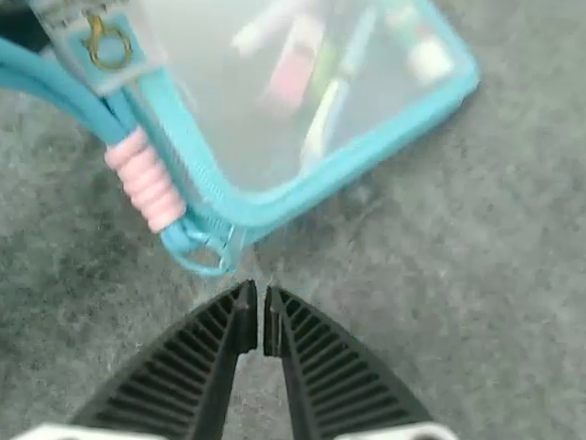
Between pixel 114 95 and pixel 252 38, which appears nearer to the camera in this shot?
pixel 114 95

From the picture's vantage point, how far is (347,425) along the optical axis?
0.269 ft

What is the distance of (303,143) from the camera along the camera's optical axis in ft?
0.795

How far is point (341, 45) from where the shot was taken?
0.262m

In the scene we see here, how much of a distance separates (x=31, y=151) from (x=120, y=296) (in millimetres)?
86

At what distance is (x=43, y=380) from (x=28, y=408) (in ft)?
0.042

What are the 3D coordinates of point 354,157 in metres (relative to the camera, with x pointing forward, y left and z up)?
(0.214, -0.029, 0.030)

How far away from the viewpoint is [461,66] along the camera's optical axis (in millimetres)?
267

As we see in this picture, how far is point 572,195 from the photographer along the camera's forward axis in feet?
0.849

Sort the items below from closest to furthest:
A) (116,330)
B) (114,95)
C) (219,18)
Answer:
(114,95), (116,330), (219,18)

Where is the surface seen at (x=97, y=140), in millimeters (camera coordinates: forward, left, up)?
(229, 99, 40)

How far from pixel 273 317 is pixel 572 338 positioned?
19.7 cm

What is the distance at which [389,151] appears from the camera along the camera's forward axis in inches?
9.38

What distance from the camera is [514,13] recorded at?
0.290 m

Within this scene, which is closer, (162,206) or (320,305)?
(162,206)

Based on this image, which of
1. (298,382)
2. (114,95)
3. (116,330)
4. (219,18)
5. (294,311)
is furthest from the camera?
(219,18)

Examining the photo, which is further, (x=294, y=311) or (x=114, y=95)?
(x=114, y=95)

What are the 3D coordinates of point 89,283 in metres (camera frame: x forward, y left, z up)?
(0.212, 0.096, -0.030)

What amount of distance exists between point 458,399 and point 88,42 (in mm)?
224

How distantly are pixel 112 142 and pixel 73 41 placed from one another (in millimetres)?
35

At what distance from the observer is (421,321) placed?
0.751 ft

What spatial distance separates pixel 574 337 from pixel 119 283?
9.32 inches

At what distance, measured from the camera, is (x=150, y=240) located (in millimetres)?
221
